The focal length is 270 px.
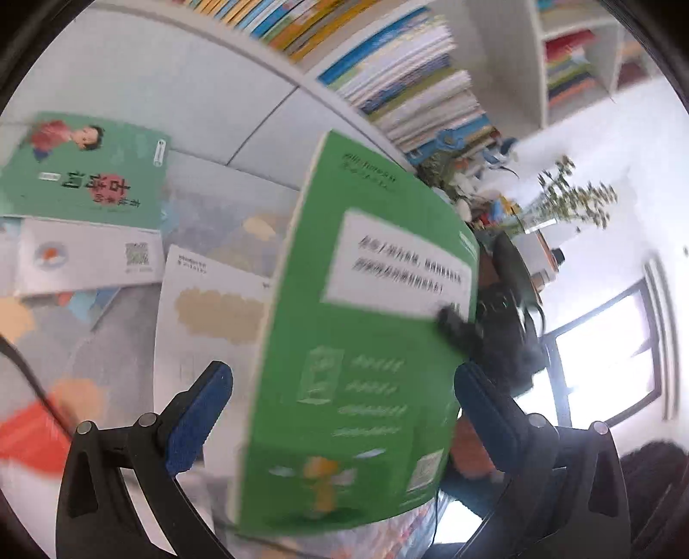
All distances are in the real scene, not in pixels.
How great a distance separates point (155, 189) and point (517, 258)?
737mm

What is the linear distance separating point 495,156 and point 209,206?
0.563 meters

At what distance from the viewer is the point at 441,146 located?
0.503m

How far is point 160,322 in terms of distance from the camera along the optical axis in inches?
7.14

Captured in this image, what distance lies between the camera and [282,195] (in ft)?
1.410

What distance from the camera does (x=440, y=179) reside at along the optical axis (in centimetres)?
52.0

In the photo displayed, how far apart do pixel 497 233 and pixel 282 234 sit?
24.61 inches

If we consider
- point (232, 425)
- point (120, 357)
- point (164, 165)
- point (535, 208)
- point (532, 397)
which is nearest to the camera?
point (120, 357)

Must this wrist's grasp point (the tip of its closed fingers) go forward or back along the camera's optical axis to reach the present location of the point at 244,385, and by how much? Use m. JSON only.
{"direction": "forward", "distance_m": 0.089}

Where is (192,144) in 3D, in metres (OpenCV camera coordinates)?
(-0.221, -0.209, 0.302)

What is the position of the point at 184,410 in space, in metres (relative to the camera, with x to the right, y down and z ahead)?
(-0.050, 0.040, 0.067)

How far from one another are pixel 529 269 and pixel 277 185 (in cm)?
111.9

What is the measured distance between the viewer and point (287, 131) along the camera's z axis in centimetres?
35.3

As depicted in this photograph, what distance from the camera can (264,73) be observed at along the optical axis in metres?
0.242

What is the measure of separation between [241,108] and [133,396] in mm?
358

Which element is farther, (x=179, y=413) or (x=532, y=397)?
(x=532, y=397)

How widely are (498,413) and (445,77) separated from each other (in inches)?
20.80

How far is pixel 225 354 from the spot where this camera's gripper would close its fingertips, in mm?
138

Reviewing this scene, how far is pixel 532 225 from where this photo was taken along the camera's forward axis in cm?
68.4

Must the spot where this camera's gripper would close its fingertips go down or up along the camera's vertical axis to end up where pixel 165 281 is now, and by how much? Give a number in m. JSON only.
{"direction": "up", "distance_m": 0.039}

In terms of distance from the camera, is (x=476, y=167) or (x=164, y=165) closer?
(x=164, y=165)

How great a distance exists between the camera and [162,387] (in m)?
0.164

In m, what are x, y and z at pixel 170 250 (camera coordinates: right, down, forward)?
(-0.160, -0.034, 0.208)

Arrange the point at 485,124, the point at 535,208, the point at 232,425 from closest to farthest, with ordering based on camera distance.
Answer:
1. the point at 232,425
2. the point at 485,124
3. the point at 535,208

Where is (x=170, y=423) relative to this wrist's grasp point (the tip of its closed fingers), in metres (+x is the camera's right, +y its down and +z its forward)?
(-0.052, 0.007, -0.071)

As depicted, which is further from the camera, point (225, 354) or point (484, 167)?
point (484, 167)

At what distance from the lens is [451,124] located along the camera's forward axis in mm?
471
